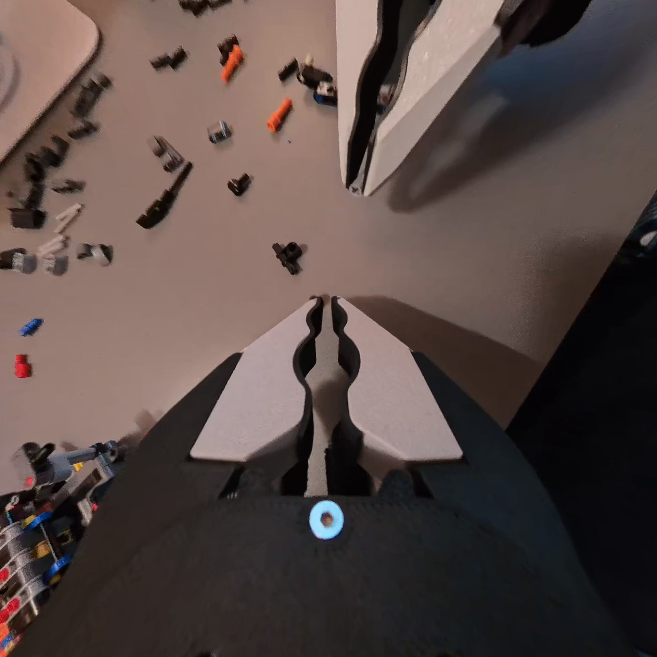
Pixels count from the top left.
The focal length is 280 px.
> Report the point-to-point distance between the surface at column 528, row 608 and the surface at column 360, row 208. Measure in centimetres.
Just about 17.6 centimetres.
> Report the point-to-point distance between the surface at column 553, row 354 and the surface at column 47, row 268. Measure in centimetres.
Just about 34.1 centimetres.
> Report the point-to-point distance between the surface at column 496, row 466 and the surface at column 95, row 125. Measure in centimetres.
Just about 35.0 centimetres.
> Would the surface at column 360, row 208 be more than 32 centimetres from the camera in this shot? True or false?
False.
> Estimate how far from the lens the surface at column 528, row 608 is. Measure in centimetres.
It's roughly 4.0 centimetres from the lens.
